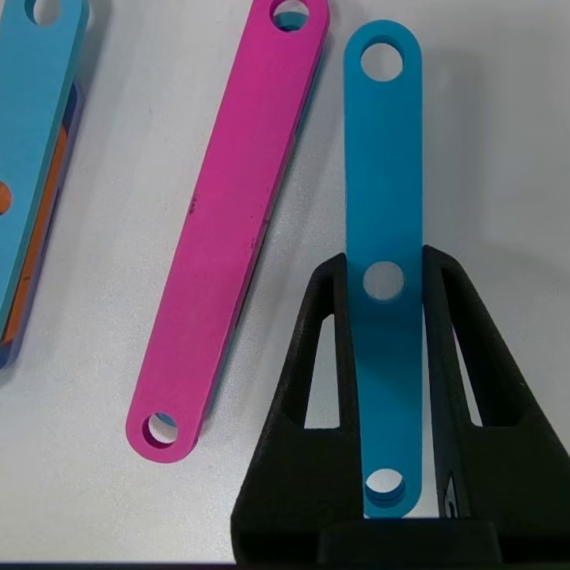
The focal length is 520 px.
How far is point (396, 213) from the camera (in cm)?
12.5
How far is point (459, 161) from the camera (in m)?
0.138
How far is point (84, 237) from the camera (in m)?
0.145
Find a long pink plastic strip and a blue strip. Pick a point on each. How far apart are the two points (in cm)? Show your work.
Long pink plastic strip: pixel (279, 54), depth ≈ 12.8 cm
Blue strip: pixel (381, 104), depth ≈ 12.2 cm
Difference in the image plane ≈ 2.9 cm
Depth difference = 12.8 − 12.2 = 0.6 cm
Distance = √(difference in the image plane² + depth difference²) = √(2.9² + 0.6²) = 3.0 cm
